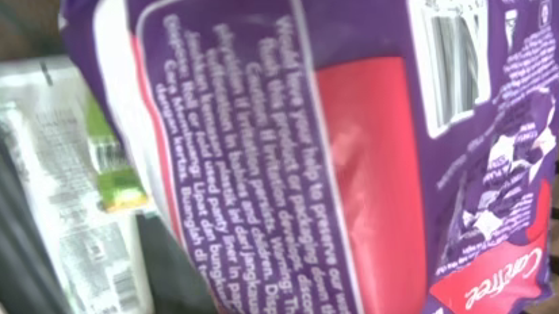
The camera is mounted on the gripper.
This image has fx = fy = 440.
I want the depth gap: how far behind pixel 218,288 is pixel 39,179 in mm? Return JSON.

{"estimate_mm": 232}

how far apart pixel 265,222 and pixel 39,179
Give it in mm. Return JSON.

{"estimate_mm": 283}

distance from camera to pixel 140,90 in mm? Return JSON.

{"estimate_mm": 65}

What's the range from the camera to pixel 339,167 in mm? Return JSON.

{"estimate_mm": 57}

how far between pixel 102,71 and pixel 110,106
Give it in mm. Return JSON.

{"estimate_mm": 5}

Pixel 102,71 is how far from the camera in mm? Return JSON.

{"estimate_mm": 69}

